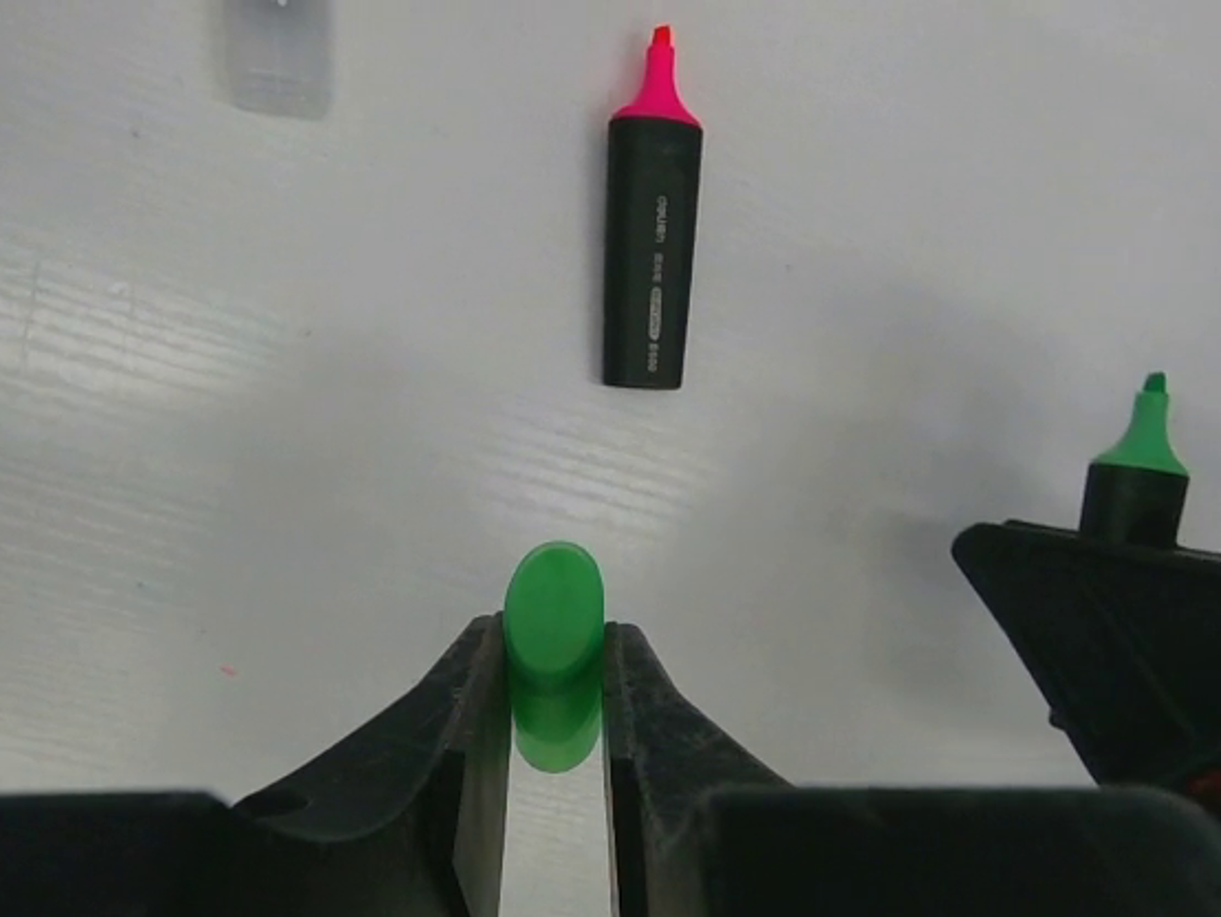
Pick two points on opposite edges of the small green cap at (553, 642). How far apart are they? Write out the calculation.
Real size ~ 3.9 cm
Edge pixels: (553, 543), (553, 772)
Apparent size = 772 - 543 = 229 px
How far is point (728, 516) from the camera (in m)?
0.273
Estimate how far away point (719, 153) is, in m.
0.255
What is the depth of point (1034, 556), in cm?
23.1
